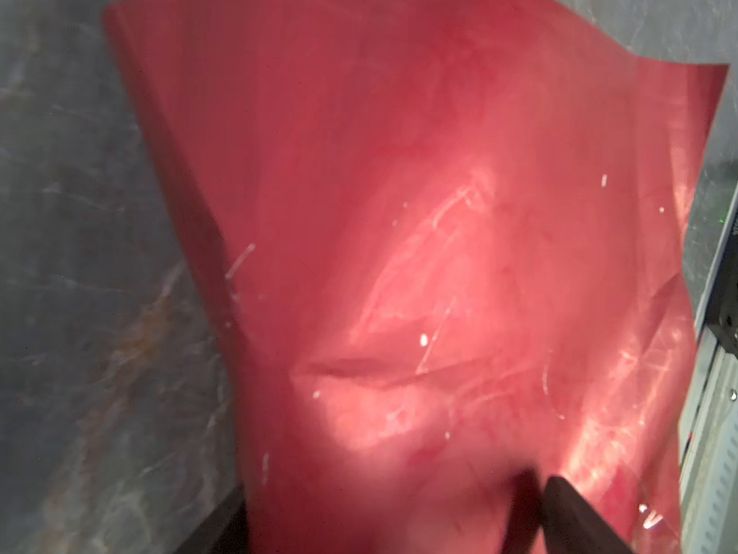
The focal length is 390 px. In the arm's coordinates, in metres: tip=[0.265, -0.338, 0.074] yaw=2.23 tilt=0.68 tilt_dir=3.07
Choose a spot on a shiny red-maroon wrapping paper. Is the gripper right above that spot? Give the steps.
Shiny red-maroon wrapping paper: at (429, 165)
Spot straight below the gripper: (392, 507)
Error right in the image ≈ -0.007 m (measured parallel to the ground, though from here the point appears right of the landing spot)
Error up in the image ≈ 0.070 m
Image right, in the arm's axes = (cos(yaw), sin(yaw)) = (cos(2.23), sin(2.23)) = (-0.612, 0.790)
Image up, in the arm's axes = (-sin(yaw), cos(yaw)) = (-0.790, -0.612)
Move = error right * image right + error up * image up = -0.007 * (-0.612, 0.790) + 0.070 * (-0.790, -0.612) = (-0.051, -0.048) m
New position = tip + move = (0.265, -0.338) + (-0.051, -0.048) = (0.214, -0.386) m
Distance to move = sqrt((-0.051)^2 + (-0.048)^2) = 0.070 m
Lined up (within 0.02 m)? 0.070 >= 0.02, so no
